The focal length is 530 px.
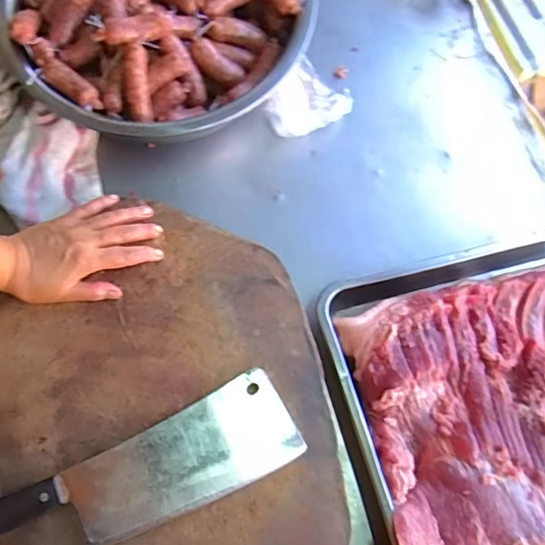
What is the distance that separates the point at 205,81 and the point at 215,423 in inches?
16.24

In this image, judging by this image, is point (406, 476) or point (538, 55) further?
point (538, 55)

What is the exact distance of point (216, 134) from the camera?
718mm

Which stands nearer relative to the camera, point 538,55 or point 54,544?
point 54,544

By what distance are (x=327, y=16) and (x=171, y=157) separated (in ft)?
1.037

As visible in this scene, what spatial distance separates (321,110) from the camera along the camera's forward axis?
703 mm

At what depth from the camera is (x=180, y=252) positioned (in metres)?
0.571

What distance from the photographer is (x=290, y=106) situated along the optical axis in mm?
705

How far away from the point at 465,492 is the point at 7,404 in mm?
474

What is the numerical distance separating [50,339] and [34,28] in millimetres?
368

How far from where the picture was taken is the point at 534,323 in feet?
2.122

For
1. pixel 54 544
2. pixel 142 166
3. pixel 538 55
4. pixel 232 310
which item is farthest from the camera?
pixel 538 55

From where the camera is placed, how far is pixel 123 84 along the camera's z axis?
596 mm

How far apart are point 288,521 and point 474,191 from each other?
1.574ft

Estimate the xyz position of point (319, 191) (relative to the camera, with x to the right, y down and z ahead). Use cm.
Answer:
(5.7, -10.5, 72.8)

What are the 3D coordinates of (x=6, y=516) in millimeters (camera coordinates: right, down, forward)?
(-241, 221, 443)

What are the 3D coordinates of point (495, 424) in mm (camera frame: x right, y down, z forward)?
(231, 163, 596)

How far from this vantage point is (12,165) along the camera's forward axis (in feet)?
2.013

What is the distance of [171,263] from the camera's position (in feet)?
1.855

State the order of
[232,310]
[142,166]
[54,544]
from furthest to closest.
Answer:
[142,166] > [232,310] > [54,544]

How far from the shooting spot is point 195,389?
52.9 cm

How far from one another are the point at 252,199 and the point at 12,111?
0.326m

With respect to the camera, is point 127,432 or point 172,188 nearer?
point 127,432
